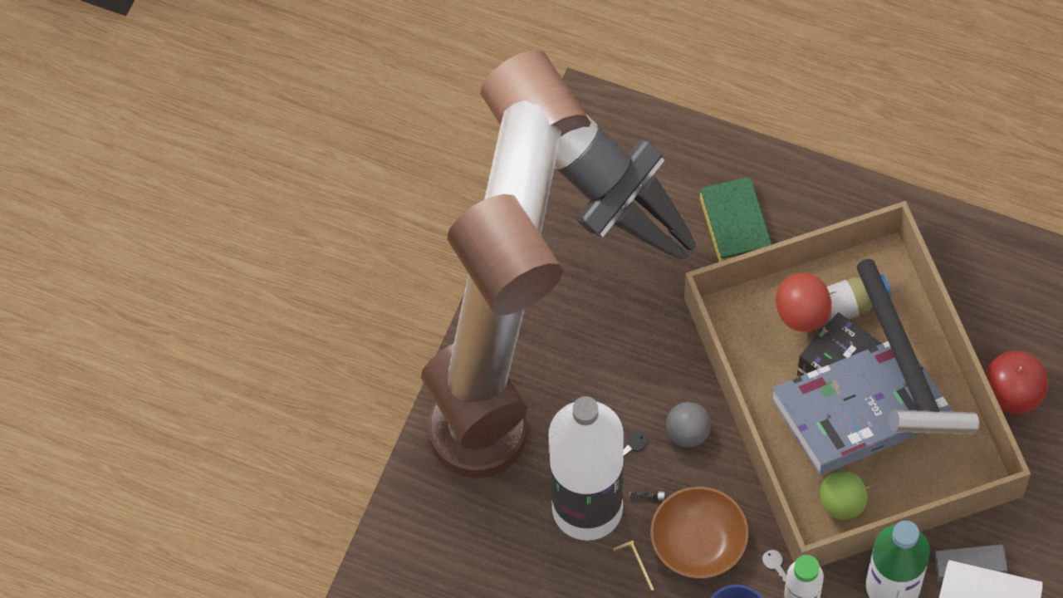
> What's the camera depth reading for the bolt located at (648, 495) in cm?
about 374 cm
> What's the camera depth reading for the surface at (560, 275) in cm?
about 338 cm
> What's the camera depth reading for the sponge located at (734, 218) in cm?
about 388 cm
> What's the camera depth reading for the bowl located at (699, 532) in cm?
about 372 cm
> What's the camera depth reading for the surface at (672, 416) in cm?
about 374 cm
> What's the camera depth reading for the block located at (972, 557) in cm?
about 368 cm
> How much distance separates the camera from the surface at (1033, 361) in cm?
about 374 cm
